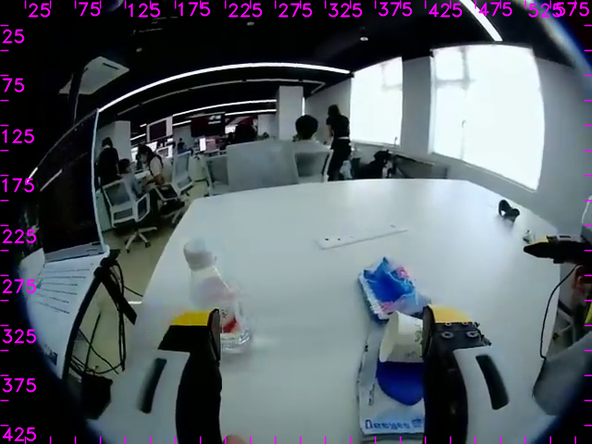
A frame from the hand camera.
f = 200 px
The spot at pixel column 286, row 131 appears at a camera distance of 4.86 metres.
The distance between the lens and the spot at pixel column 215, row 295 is 0.18 metres.
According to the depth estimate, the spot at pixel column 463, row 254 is 0.44 metres from the camera.
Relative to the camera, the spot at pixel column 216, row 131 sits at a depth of 2.60 metres.
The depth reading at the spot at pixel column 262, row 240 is 0.52 metres.
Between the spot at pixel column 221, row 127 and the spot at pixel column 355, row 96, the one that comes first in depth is the spot at pixel column 221, row 127.
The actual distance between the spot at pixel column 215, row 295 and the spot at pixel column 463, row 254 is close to 0.59 metres.
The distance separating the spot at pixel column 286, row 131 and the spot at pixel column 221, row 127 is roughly 2.58 metres.
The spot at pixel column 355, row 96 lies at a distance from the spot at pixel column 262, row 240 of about 4.37 metres.
